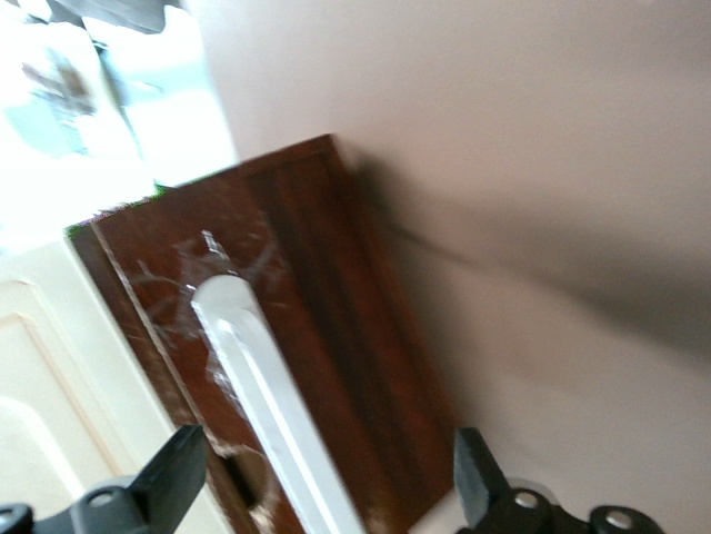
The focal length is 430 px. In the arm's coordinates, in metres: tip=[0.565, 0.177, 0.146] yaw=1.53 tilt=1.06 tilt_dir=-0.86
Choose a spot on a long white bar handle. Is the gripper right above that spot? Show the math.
Long white bar handle: at (256, 367)
Where the gripper would land: (565, 240)
Gap right in the image: about -0.095 m
Gap up in the image: about -0.096 m
Image right, in the arm's axes = (cos(yaw), sin(yaw)) = (cos(1.53), sin(1.53)) = (0.041, 0.999)
Image up, in the arm's axes = (-sin(yaw), cos(yaw)) = (-0.999, 0.041)
Move = gap right * image right + gap up * image up = -0.095 * (0.041, 0.999) + (-0.096) * (-0.999, 0.041) = (0.092, -0.099) m
Goal = tip + move = (0.565, 0.177) + (0.092, -0.099) = (0.657, 0.078) m
Distance to move = sqrt(0.092^2 + (-0.099)^2) = 0.135 m
Lined up (within 0.02 m)? 0.135 >= 0.02, so no
